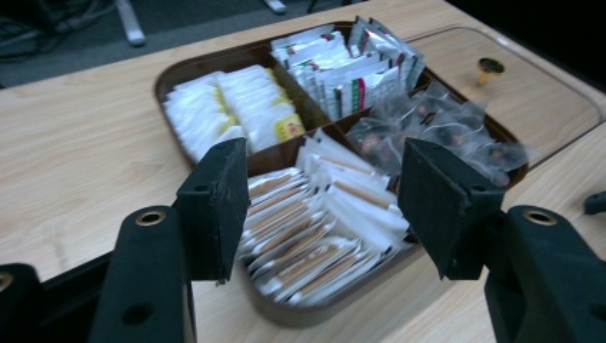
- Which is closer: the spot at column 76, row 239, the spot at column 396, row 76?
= spot at column 76, row 239
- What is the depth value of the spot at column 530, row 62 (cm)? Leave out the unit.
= 45.4
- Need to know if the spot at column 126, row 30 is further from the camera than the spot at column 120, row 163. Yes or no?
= yes
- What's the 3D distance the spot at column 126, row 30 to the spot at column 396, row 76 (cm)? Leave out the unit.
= 158.3
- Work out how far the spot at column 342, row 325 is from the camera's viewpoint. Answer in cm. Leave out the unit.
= 22.5
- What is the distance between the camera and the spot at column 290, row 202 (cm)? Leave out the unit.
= 22.2
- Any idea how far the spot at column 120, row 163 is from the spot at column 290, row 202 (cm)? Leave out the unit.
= 18.1
